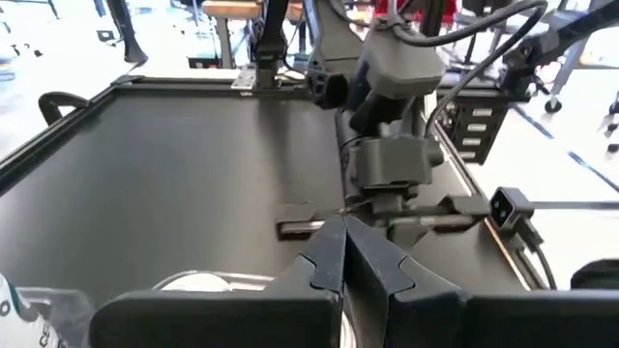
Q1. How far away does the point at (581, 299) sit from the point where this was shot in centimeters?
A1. 3.5 cm

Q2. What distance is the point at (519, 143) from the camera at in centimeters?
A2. 233.2 cm

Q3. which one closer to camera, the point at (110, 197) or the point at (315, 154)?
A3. the point at (110, 197)

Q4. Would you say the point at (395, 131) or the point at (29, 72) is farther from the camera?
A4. the point at (29, 72)

